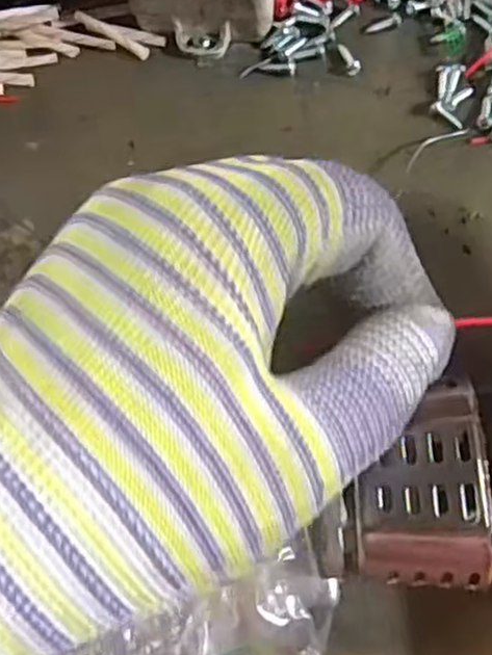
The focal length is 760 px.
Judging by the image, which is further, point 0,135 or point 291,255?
point 0,135

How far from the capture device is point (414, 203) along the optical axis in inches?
10.83

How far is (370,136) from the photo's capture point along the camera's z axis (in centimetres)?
28.2

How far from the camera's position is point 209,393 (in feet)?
0.450

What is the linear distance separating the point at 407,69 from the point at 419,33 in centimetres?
1.8

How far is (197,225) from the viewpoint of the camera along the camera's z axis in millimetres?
141

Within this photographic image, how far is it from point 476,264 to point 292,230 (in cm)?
14.3

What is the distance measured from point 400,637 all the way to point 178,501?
5.53 inches

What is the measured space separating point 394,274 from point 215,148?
13.1cm

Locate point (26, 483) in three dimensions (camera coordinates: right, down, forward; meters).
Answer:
(-0.037, 0.026, 0.135)

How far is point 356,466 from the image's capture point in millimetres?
153

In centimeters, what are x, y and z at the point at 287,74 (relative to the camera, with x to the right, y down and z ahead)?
(1.6, -9.8, 28.7)

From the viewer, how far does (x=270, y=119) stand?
28.5cm

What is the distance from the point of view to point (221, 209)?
0.143 m

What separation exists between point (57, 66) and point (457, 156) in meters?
0.158

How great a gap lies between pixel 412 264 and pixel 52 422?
8.7 cm

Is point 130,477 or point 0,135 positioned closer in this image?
point 130,477

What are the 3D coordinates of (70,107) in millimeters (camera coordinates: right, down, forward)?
(-68, -85, 290)

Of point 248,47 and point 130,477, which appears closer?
point 130,477

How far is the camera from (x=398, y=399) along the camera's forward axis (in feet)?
0.521

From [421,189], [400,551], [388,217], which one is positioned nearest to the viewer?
[388,217]

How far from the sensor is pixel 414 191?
0.276 m

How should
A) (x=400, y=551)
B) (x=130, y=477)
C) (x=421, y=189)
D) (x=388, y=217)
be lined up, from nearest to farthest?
1. (x=130, y=477)
2. (x=388, y=217)
3. (x=400, y=551)
4. (x=421, y=189)
